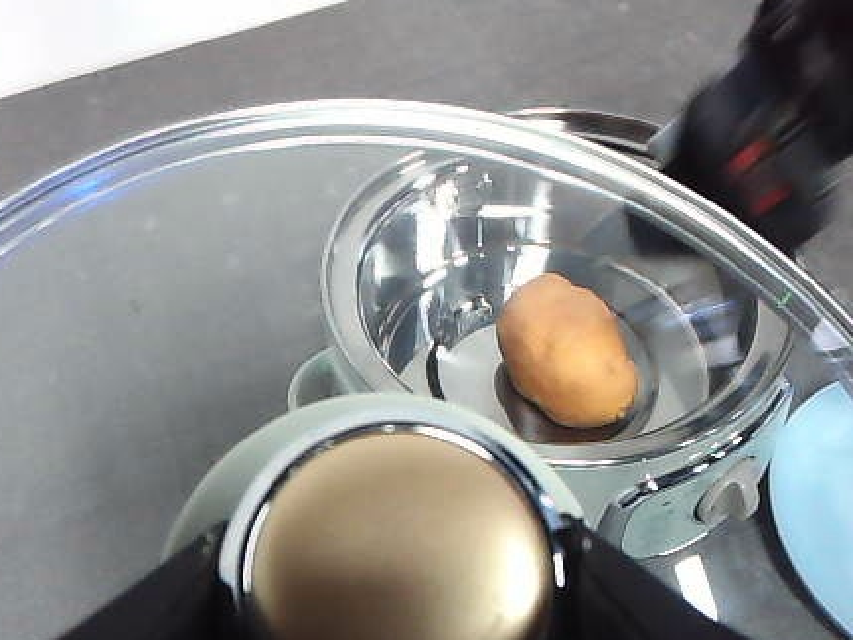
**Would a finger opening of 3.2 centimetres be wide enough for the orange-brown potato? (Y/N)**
N

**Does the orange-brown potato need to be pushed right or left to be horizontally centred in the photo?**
left

